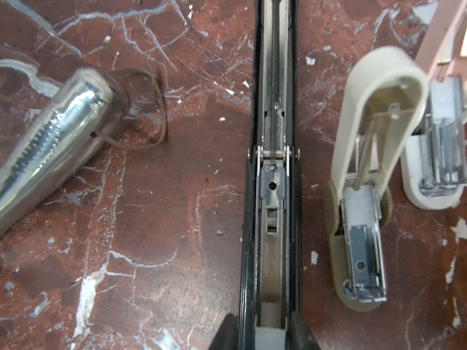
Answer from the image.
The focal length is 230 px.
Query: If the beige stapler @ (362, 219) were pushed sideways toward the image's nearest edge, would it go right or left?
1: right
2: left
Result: 1: right
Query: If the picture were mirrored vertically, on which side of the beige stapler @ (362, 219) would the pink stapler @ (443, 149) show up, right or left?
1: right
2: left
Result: 1: right
